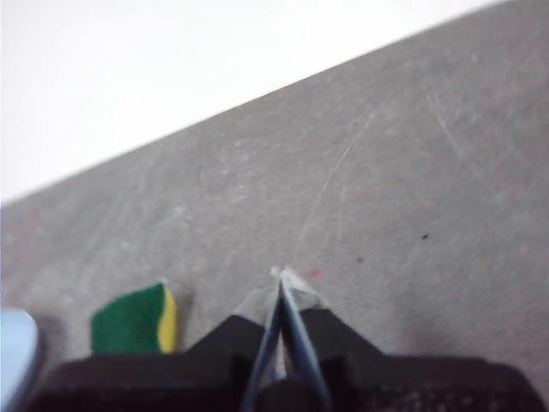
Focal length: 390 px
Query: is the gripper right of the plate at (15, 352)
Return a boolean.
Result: true
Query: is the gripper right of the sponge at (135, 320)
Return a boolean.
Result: true
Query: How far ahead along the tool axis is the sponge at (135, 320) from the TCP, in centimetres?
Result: 12.6 cm
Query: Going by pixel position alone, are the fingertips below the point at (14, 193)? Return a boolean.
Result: true
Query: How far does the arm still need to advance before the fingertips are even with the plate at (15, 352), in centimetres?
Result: 17.9 cm
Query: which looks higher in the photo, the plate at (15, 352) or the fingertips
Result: the fingertips
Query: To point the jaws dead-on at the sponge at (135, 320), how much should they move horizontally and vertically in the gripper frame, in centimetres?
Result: left by 10.9 cm / down by 11.5 cm
